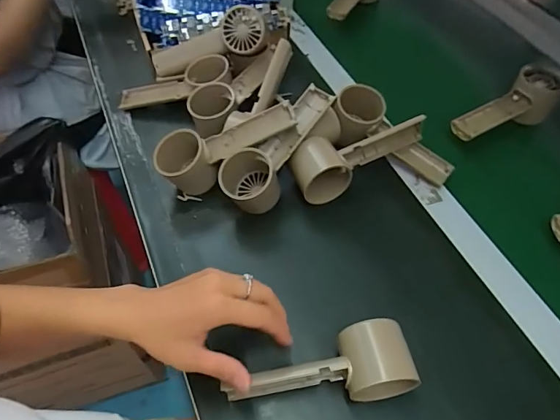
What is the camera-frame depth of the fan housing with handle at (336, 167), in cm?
48.4
